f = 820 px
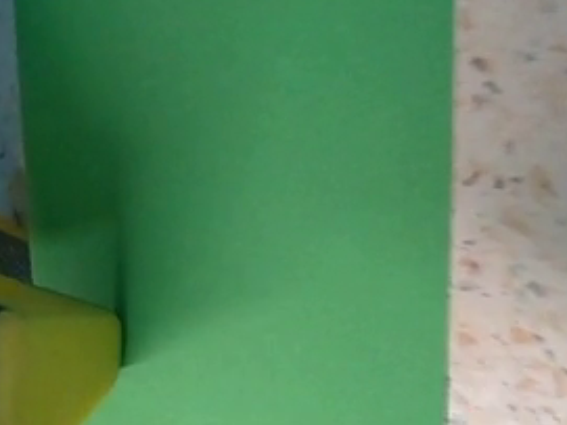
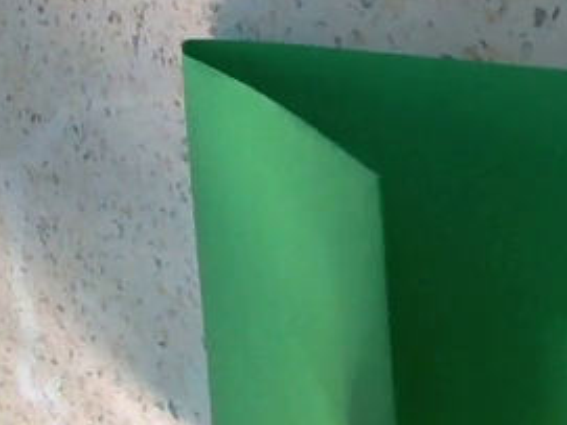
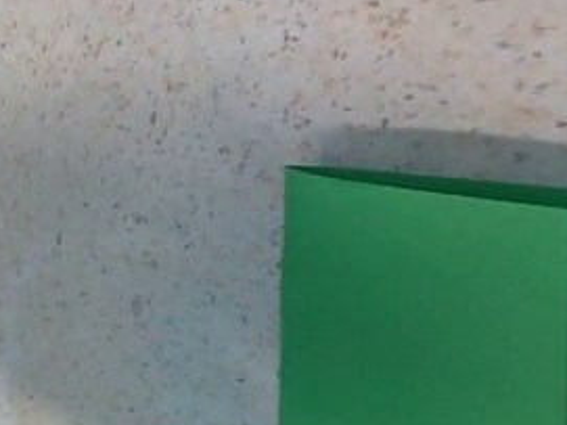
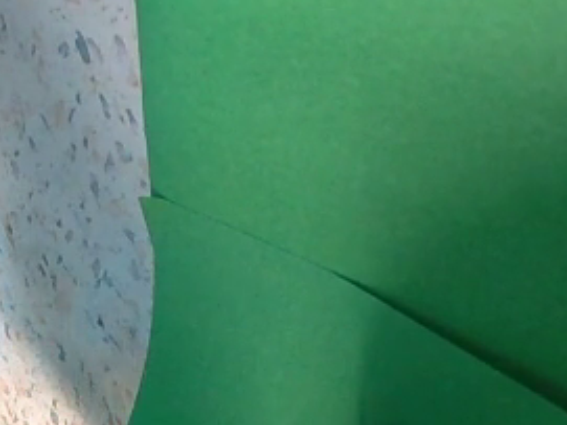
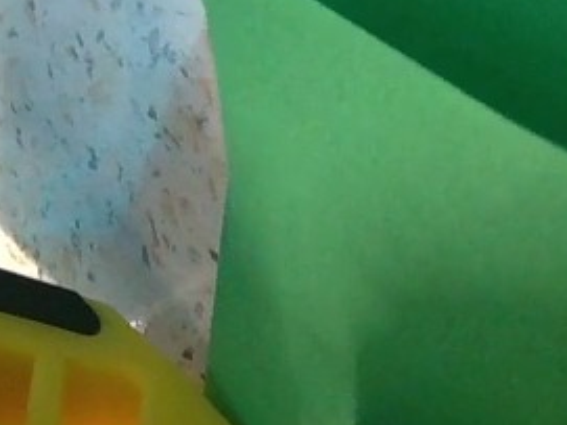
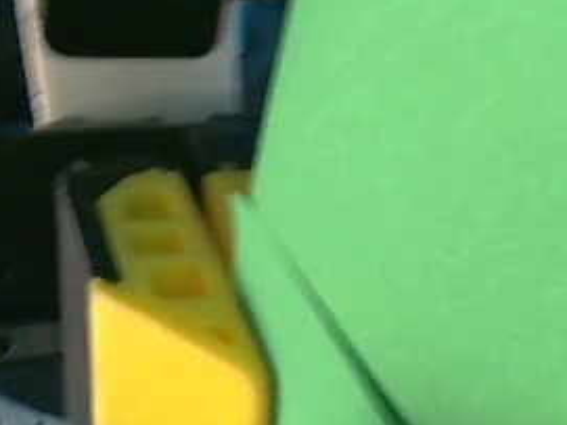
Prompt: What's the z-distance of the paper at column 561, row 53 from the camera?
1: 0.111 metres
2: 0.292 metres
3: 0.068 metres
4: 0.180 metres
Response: 3

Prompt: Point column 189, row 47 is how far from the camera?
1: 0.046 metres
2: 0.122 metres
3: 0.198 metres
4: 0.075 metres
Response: 3

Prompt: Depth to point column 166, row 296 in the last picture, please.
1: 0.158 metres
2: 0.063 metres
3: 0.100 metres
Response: 1

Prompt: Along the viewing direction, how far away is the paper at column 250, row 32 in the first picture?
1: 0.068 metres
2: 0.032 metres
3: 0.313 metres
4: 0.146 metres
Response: 4

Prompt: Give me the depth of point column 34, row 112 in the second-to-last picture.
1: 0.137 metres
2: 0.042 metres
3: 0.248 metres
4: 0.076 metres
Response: 1

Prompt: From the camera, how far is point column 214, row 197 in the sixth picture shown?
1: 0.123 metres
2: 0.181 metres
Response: 2

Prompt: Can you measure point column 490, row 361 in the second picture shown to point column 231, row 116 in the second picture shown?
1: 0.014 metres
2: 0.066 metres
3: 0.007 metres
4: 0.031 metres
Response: 2

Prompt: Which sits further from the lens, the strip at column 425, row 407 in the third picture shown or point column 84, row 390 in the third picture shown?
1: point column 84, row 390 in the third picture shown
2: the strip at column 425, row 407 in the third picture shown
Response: 1

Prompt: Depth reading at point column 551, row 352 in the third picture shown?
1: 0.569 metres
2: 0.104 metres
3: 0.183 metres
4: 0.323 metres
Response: 3

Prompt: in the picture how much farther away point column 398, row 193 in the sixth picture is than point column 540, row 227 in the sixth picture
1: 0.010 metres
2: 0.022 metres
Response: 2

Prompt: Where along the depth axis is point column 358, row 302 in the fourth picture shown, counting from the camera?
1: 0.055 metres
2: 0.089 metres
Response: 2

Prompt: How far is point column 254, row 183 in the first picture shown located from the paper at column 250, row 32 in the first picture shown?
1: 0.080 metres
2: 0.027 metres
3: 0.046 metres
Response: 2

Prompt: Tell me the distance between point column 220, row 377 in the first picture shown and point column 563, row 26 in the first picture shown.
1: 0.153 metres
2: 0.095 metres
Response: 2

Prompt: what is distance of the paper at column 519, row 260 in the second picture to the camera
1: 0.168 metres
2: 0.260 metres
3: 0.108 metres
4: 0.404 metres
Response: 3

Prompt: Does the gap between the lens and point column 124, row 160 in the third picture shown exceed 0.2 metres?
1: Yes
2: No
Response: 1

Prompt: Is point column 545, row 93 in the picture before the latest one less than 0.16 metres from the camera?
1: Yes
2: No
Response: 1

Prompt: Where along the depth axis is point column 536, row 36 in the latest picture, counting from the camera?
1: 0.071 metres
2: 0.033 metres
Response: 1

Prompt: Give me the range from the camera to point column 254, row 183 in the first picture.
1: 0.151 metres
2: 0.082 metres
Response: 1

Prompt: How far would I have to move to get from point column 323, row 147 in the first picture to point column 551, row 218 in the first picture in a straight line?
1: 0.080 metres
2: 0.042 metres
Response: 2

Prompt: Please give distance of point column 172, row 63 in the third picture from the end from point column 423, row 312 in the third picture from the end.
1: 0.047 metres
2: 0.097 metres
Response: 1

